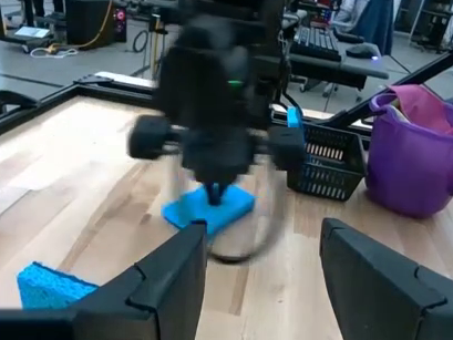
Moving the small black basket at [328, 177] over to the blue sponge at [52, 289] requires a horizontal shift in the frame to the left.
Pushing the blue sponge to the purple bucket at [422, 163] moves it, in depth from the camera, farther
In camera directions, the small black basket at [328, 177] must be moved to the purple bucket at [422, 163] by 10.4 centimeters right, 1.9 centimeters up and 4.7 centimeters back.
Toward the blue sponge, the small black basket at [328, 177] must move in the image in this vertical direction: down.
